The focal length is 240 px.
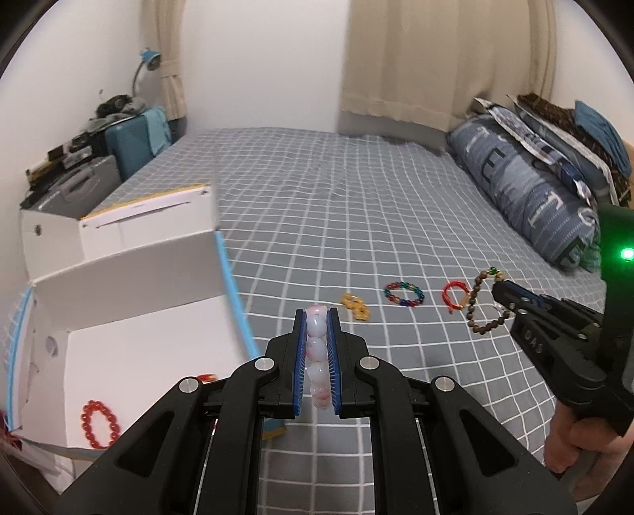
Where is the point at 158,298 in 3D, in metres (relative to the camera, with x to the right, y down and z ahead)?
(-0.231, 0.056, 0.303)

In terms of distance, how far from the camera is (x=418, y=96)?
0.834 m

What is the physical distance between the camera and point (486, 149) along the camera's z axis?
74.7cm

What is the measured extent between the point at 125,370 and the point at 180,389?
0.300m

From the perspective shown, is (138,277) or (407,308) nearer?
(138,277)

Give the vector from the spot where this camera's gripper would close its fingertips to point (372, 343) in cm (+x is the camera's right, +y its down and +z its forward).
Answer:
(7.8, 8.0, 18.4)

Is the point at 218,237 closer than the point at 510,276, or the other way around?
the point at 218,237

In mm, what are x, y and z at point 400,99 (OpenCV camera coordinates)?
(374, -709, 859)

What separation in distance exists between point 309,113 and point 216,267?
3.419 feet

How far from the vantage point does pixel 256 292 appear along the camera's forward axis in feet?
1.217

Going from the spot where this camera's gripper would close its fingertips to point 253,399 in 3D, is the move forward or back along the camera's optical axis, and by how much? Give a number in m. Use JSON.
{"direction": "back", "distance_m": 0.070}

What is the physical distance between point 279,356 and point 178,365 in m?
0.260

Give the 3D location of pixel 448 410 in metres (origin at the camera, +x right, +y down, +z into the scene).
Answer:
(0.038, 0.042, 0.052)

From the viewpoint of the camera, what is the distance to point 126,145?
71.2cm

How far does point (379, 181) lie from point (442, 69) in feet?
2.179

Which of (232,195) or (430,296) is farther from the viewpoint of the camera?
(232,195)

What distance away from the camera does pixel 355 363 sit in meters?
0.078

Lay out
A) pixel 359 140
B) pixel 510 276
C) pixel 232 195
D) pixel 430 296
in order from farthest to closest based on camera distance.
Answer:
pixel 359 140
pixel 232 195
pixel 510 276
pixel 430 296

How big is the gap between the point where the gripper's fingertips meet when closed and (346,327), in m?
0.216

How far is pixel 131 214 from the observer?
41.0cm

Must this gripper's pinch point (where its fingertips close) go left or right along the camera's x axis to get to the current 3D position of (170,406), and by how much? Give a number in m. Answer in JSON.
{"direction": "left", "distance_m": 0.042}

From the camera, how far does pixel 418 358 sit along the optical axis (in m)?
0.297

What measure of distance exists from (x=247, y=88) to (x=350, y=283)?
113.0cm

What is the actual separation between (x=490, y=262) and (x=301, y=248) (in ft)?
1.486

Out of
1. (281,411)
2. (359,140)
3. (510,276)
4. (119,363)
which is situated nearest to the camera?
(281,411)

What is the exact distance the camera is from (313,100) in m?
1.002

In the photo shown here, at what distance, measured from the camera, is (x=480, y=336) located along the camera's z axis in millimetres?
321
